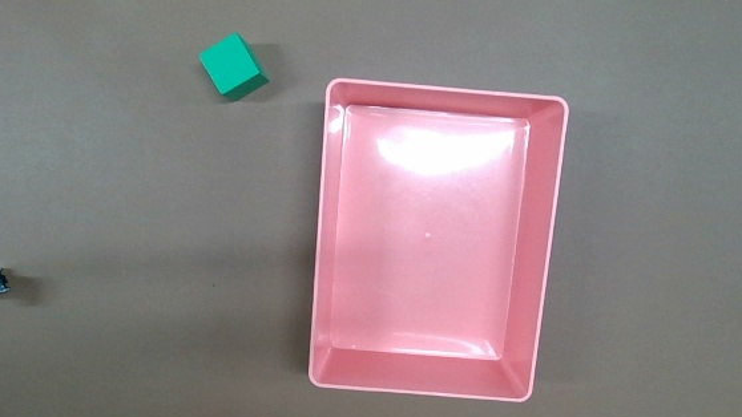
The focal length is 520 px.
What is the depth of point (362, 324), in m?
0.653
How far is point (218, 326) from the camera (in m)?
0.654
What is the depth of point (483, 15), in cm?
59.3
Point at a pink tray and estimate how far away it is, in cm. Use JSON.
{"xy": [440, 178], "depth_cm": 62.2}
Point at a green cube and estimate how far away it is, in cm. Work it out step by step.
Pixel: (237, 75)
Edges: (213, 80), (253, 56)
Size in the image = √((253 - 213)² + (80 - 56)²) = 47 px
Physical size ≈ 5.1 cm
Distance from the camera = focal length × physical size / size in the image = 520 × 5.1 / 47 = 56.4 cm
